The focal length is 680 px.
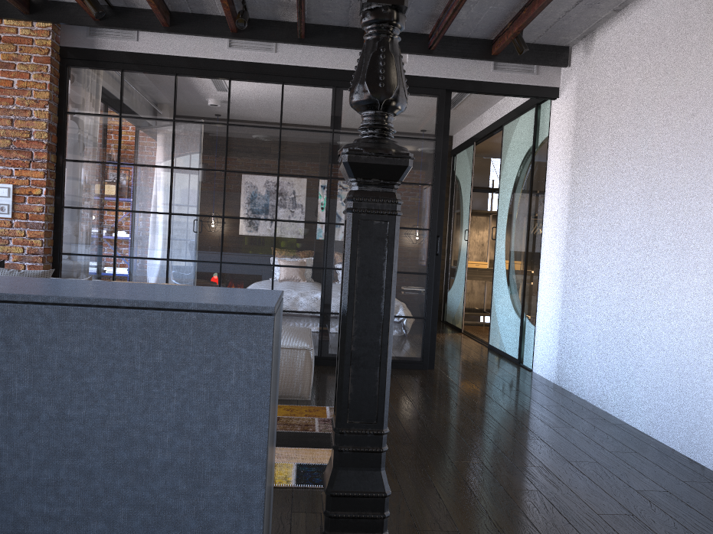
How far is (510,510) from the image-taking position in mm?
2640

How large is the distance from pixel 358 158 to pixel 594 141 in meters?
3.57

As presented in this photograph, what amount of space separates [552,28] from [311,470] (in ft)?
12.5

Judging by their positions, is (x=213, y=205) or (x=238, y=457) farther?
(x=213, y=205)

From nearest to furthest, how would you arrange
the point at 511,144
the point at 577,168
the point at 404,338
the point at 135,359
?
the point at 135,359
the point at 577,168
the point at 404,338
the point at 511,144

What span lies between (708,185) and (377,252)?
2.39m

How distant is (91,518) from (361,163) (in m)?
1.14

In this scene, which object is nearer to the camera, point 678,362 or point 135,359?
point 135,359

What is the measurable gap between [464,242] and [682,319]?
519cm

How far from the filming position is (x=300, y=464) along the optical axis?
3.04 metres

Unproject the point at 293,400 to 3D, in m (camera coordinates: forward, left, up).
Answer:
(4.34, 0.40, -0.86)

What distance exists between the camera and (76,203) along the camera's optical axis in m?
5.50

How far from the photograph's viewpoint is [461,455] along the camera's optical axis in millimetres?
3339

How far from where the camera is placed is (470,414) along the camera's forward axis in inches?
166

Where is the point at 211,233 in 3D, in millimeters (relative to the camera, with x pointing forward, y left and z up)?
(5588, 1185, 272)

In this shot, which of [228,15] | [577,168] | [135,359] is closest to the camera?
[135,359]

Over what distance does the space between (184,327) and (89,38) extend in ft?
15.1

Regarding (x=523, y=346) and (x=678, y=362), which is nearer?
(x=678, y=362)

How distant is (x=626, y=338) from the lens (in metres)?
4.28

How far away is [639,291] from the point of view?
4.15 meters

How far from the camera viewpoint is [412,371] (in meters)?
5.63

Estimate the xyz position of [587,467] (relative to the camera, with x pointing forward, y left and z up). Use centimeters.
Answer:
(325, -112, -97)

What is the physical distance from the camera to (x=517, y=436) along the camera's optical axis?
376 cm
